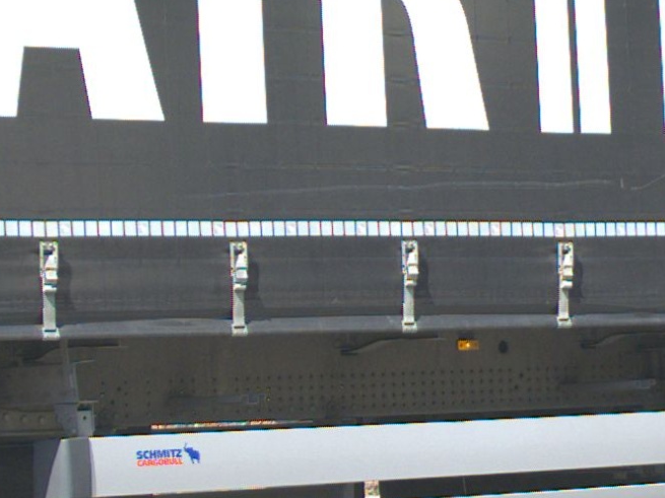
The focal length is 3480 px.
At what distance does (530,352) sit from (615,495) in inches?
89.0

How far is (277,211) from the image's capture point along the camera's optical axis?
12.0 m

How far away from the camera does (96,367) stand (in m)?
12.2

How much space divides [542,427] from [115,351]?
3.39 metres

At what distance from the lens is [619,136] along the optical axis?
13176 millimetres

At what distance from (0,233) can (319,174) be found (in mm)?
1684

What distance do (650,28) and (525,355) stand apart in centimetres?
136

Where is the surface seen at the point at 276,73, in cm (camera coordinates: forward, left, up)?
(1223, 20, 61)

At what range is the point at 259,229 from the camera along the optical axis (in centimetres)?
1212

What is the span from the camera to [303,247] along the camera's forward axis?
12.1m

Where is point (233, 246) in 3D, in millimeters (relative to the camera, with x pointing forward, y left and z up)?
(11958, 340, 5)

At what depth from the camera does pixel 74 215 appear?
11.8m

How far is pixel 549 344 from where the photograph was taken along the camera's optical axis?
45.0 feet

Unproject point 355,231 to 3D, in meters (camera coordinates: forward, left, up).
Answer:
(12.43, -0.08, 0.06)

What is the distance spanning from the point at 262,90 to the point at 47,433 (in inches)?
55.9

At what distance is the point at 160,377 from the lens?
1255 cm

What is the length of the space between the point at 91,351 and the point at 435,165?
5.17 ft

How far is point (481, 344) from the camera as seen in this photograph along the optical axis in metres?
13.5
